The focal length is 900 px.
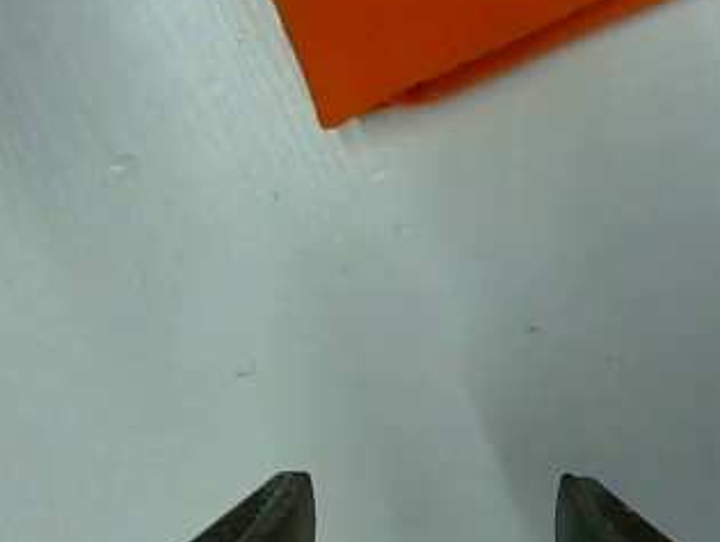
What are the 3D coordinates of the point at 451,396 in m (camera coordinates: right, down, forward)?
(0.021, 0.028, 0.200)

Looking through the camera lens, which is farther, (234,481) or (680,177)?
(234,481)

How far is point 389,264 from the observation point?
196mm

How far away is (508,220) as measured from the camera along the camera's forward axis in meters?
0.19

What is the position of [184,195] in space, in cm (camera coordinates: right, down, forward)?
(-3.8, -1.6, 20.4)

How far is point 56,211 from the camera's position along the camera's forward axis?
0.697 feet

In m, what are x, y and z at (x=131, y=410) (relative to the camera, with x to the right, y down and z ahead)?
(-0.055, 0.034, 0.221)

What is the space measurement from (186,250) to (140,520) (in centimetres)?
7.3

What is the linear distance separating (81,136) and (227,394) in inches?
2.59

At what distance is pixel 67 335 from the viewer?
220 mm

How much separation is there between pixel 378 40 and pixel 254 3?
29 mm

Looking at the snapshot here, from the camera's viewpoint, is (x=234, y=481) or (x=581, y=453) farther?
(x=234, y=481)

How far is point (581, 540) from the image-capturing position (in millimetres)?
116

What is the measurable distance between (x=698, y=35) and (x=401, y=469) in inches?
4.41

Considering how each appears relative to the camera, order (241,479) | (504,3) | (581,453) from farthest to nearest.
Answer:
1. (241,479)
2. (581,453)
3. (504,3)

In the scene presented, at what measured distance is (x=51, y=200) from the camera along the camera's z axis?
0.21m

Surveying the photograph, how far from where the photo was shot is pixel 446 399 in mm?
200

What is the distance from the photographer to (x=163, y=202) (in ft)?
0.67

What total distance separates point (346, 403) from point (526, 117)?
75 millimetres

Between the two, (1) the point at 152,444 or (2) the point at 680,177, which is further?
(1) the point at 152,444

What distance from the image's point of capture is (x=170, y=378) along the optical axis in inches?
8.51

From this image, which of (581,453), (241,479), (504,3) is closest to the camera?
(504,3)

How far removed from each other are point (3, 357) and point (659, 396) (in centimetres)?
15.6
